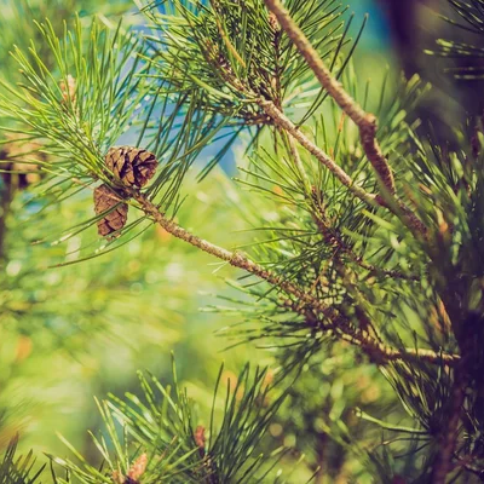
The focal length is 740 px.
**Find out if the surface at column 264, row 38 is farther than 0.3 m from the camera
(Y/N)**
Y.

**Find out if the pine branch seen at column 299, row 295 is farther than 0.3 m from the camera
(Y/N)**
Y.

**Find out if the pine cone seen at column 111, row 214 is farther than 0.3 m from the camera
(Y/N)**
Y.

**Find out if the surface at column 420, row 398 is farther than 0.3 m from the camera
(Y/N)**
Y.

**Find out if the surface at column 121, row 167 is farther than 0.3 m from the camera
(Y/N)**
Y.

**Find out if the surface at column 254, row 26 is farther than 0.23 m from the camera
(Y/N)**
Y.

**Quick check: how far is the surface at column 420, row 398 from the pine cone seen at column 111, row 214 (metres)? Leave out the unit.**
0.27

